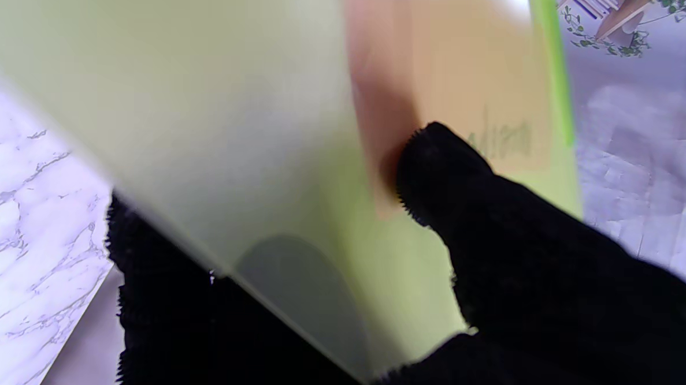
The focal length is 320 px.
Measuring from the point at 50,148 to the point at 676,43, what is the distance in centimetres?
130.6

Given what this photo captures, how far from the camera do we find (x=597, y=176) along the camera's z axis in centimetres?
67.8

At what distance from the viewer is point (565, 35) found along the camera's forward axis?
81.7 centimetres

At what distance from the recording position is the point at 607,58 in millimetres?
804

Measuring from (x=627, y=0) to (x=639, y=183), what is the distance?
0.497 m

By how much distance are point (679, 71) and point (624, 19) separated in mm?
187

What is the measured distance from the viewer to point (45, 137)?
22.1cm

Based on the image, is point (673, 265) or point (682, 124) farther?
point (682, 124)

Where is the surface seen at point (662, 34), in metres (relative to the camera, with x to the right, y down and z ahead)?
(0.833, -0.412, 0.842)

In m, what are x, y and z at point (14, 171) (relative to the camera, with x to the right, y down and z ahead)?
(-0.234, -0.015, 0.212)

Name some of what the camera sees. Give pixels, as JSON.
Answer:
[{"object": "sheet", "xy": [170, 97]}]

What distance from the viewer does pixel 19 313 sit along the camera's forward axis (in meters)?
0.287

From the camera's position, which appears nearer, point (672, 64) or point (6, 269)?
point (6, 269)

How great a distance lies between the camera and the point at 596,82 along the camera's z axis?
0.765m

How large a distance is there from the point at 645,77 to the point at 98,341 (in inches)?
48.78

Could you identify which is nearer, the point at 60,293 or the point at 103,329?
the point at 60,293

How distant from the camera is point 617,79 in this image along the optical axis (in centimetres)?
77.5

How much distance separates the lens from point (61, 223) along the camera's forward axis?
0.282 metres
